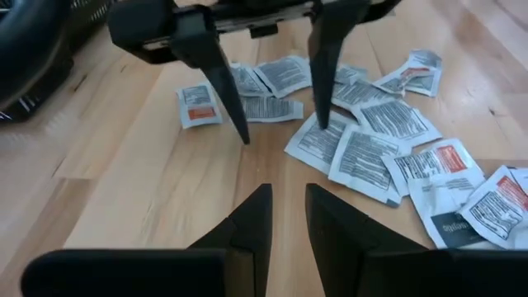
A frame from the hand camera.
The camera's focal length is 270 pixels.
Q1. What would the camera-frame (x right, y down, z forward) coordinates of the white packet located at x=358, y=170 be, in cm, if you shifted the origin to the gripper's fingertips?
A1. 5.2, -0.6, 7.0

